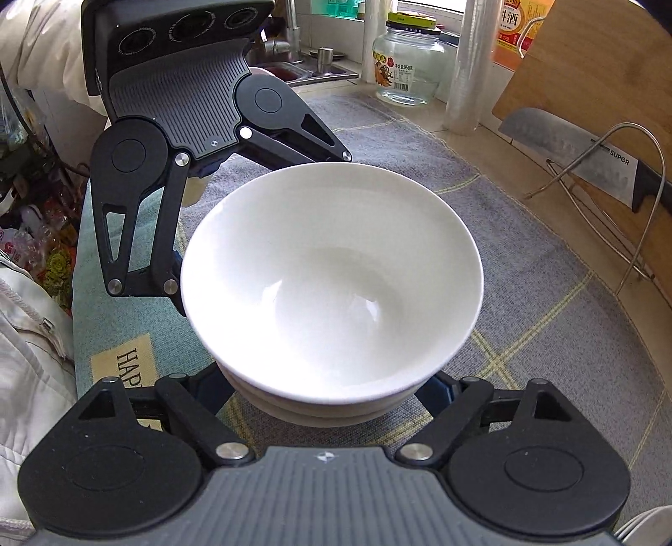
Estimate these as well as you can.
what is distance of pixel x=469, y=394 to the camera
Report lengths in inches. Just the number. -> 3.2
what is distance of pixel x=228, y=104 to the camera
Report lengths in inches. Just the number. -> 5.7
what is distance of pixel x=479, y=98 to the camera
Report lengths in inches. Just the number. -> 12.4
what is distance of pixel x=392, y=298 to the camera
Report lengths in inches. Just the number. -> 5.3
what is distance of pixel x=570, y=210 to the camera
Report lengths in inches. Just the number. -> 10.8
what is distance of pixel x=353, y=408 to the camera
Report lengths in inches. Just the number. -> 3.3
